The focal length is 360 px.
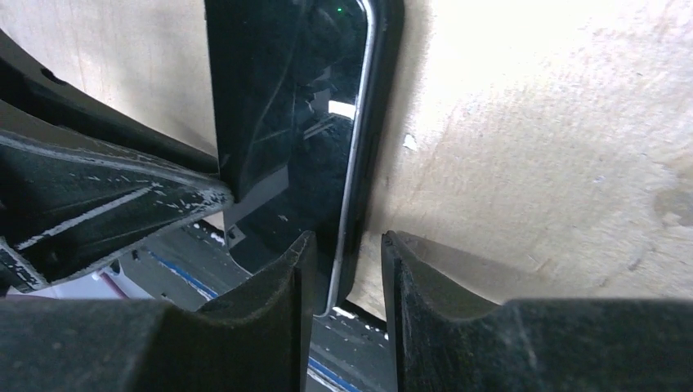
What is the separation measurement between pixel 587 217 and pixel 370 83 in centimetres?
7.7

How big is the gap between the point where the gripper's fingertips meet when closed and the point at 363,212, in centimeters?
1.2

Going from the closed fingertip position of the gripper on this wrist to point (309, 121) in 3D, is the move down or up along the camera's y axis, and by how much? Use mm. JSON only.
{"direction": "up", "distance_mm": 44}

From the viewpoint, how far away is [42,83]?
136 millimetres

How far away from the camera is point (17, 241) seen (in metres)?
0.13

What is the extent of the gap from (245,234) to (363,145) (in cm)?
9.2

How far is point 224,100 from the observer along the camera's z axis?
148mm

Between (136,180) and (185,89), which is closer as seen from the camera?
(136,180)

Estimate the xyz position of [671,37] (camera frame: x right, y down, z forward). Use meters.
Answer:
(0.072, -0.038, 0.080)

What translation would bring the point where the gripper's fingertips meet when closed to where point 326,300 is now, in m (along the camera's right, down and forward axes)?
(-0.011, 0.032, 0.019)

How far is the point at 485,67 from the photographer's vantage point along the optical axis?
0.340 ft

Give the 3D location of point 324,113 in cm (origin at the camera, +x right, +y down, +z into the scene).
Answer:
(-1.0, -3.1, 12.2)

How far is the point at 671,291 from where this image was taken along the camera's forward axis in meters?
0.10

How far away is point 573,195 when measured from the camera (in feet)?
0.35

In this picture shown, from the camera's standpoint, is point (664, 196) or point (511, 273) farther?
point (511, 273)

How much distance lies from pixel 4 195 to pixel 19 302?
132mm

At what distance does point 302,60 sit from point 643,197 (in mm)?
109

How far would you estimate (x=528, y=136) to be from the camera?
0.346ft

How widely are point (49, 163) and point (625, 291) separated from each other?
0.20 metres

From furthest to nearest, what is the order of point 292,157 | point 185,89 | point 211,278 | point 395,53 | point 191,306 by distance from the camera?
1. point 191,306
2. point 211,278
3. point 185,89
4. point 292,157
5. point 395,53

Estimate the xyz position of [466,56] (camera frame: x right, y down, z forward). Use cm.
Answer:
(3.4, -4.3, 10.5)

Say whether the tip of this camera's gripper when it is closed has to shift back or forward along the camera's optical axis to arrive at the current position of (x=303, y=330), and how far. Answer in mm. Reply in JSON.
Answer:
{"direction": "back", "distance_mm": 47}

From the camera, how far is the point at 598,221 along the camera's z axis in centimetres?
10.5

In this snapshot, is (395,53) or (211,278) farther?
(211,278)

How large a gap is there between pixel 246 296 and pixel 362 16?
3.28 inches

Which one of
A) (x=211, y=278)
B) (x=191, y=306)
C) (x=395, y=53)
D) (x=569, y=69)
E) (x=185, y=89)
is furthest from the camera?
(x=191, y=306)

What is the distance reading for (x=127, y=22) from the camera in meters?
0.19
